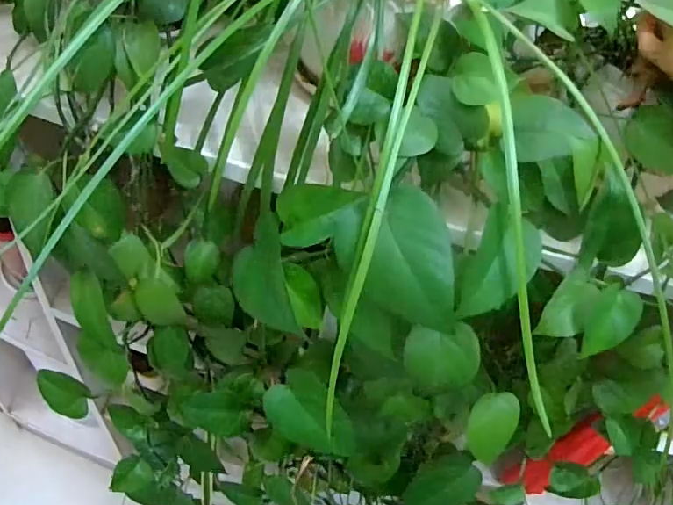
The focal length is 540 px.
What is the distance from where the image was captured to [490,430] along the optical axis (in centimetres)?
42.7

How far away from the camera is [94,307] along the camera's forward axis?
0.453m

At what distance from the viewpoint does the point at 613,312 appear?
345mm

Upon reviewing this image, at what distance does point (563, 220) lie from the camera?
16.09 inches

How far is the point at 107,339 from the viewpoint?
464 millimetres

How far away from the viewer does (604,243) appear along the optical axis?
1.108 ft

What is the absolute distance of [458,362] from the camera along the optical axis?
37.3 centimetres

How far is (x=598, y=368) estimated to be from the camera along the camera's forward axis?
0.424 m

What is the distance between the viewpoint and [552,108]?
358 millimetres
